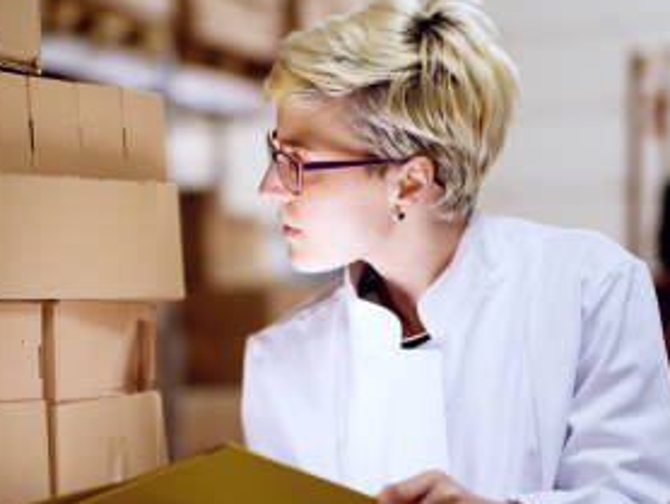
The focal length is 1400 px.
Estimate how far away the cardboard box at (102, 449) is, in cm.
196.8
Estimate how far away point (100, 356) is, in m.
1.962
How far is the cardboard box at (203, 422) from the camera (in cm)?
524.6
